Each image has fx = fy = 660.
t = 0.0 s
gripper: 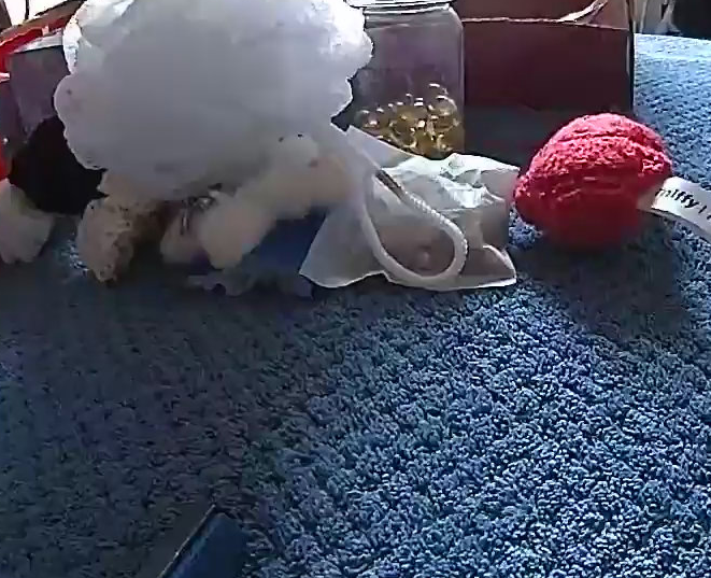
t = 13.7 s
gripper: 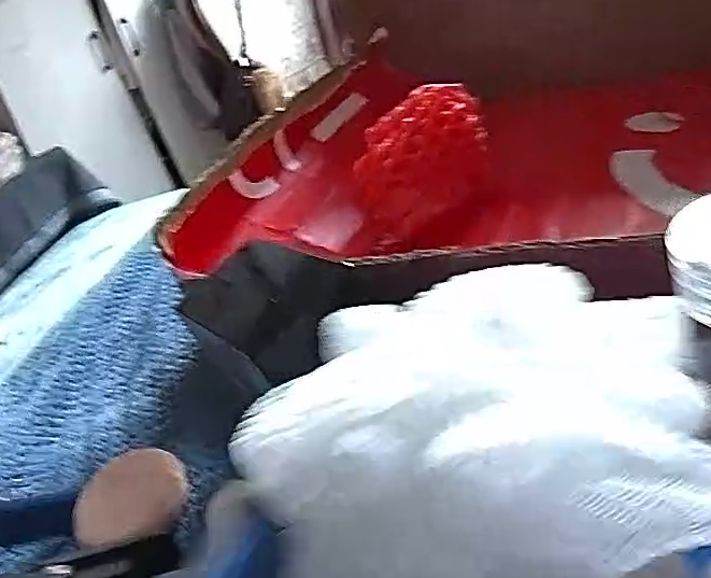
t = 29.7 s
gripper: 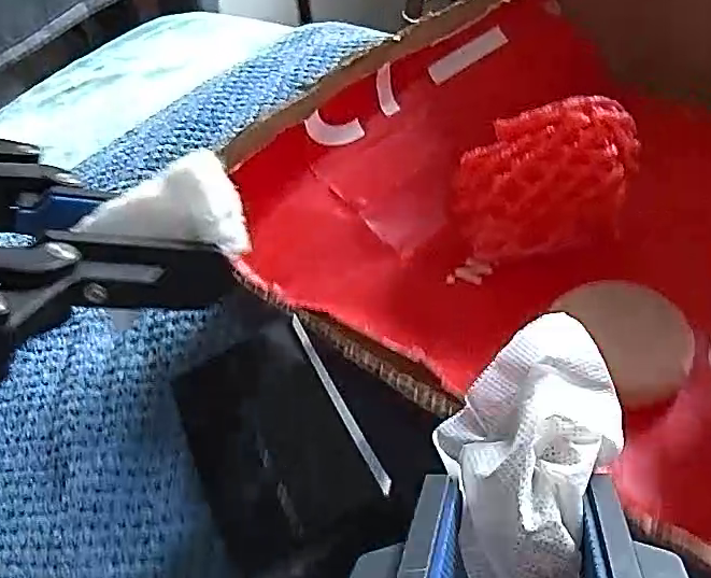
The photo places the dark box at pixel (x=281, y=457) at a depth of 15 cm.
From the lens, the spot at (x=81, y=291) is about 15 cm away.
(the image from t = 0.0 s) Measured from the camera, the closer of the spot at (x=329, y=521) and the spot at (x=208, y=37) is the spot at (x=329, y=521).
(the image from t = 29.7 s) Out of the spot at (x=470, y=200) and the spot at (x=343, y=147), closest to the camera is the spot at (x=470, y=200).
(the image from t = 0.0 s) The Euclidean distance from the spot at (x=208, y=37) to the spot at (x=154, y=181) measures 4 cm.
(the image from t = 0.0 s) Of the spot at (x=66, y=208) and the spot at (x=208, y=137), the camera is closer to the spot at (x=208, y=137).
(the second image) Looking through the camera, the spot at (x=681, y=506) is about 8 cm away.
